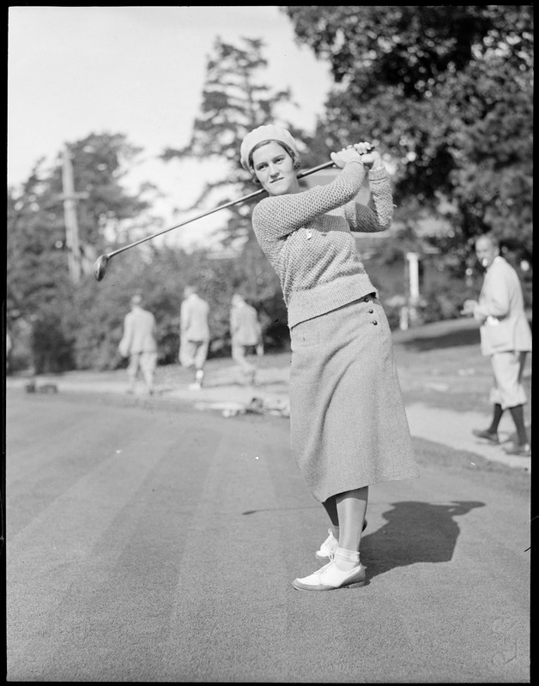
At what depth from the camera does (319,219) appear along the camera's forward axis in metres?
4.25

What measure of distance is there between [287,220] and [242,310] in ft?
38.0

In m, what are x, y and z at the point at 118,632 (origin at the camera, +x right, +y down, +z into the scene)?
(-0.54, 1.03, 3.51)

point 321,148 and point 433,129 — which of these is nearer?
point 433,129

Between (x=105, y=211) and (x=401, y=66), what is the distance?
30294 mm

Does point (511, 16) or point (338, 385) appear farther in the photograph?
point (511, 16)

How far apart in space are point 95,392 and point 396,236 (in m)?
22.0

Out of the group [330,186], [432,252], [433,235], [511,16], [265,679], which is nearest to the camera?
[265,679]

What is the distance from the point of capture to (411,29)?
22250 millimetres

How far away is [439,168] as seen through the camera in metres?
24.6

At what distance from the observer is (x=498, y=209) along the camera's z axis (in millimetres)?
21859

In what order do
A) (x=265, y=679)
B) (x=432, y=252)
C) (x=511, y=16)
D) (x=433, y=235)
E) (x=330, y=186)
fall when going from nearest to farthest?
(x=265, y=679)
(x=330, y=186)
(x=511, y=16)
(x=433, y=235)
(x=432, y=252)

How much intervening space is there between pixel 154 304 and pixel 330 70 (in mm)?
7400

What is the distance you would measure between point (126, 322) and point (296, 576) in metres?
13.3

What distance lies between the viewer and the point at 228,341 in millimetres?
25000

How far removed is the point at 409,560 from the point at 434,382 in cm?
1192

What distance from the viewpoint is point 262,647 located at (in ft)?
10.9

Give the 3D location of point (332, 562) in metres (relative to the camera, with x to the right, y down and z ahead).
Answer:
(0.26, 0.92, 4.12)

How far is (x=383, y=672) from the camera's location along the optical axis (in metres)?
3.06

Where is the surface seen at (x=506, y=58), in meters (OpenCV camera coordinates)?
(5.19, -6.22, 21.64)

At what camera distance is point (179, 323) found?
82.4 ft

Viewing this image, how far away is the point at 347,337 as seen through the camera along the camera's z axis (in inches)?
164

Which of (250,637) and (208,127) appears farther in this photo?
(208,127)
